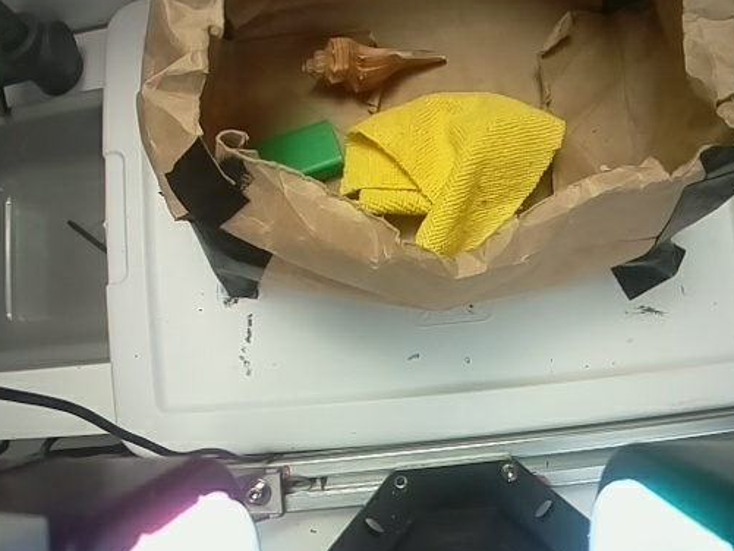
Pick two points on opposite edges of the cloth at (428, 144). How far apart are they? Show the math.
Physical size ≈ 9.3 cm
Edge pixels: (378, 113), (522, 203)
Size in the image = √((522 − 378)² + (203 − 113)²) = 170 px
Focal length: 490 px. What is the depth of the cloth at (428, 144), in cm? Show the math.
Distance = focal length × physical size / size in the image = 490 × 9.3 / 170 = 26.8 cm
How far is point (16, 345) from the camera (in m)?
0.305
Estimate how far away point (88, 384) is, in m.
0.289
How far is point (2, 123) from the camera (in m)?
0.311
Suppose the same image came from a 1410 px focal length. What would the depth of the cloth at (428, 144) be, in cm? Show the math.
Distance = focal length × physical size / size in the image = 1410 × 9.3 / 170 = 77.1 cm
